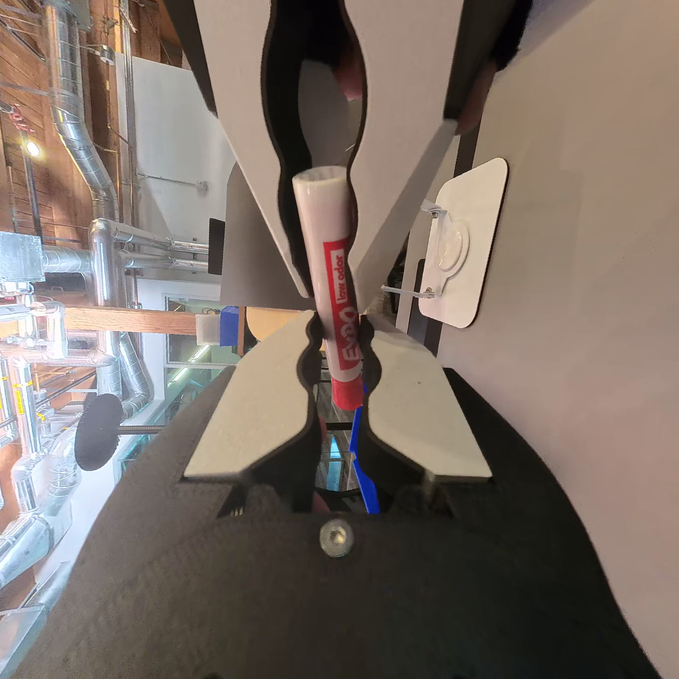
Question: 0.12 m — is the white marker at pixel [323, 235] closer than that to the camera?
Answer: Yes.

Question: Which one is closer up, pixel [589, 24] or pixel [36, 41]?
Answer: Pixel [589, 24].

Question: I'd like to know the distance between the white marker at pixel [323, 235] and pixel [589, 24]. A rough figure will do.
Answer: 0.40 m.

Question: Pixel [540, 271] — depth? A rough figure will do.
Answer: 0.31 m.

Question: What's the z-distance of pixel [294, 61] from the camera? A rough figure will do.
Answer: 0.08 m.

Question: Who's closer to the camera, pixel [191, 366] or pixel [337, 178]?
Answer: Pixel [337, 178].

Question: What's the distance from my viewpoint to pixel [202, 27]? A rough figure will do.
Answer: 0.07 m.

